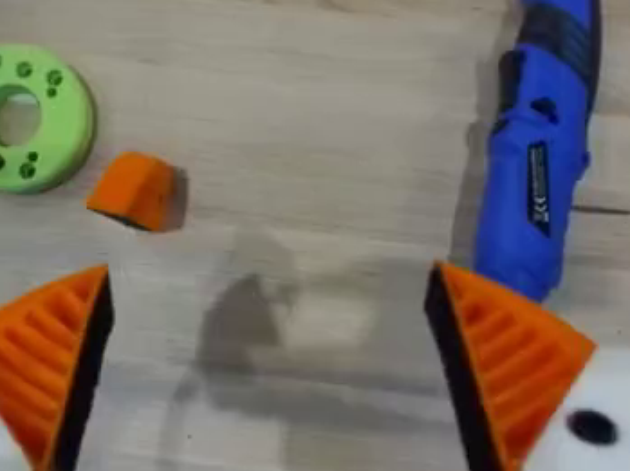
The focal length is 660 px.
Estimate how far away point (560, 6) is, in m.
0.364
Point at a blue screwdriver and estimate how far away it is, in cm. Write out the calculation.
Location: (542, 134)
Edges: (496, 120), (588, 139)
Apparent size = sqrt((588 - 496)^2 + (139 - 120)^2) = 94 px
Actual size ≈ 4.9 cm
Depth = focal length * actual size / apparent size = 660 * 4.9 / 94 = 34.4 cm
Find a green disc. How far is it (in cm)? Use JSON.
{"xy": [18, 110], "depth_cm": 40.8}
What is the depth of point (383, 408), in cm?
38.8
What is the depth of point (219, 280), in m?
0.398
